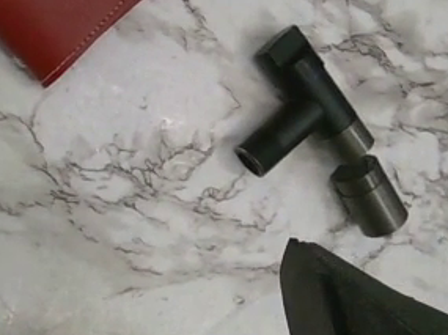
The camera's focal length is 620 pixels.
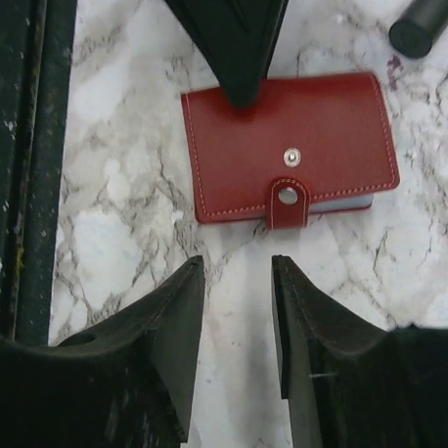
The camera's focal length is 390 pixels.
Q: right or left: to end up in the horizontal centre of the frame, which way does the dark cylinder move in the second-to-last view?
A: Left
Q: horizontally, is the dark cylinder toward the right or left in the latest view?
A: Right
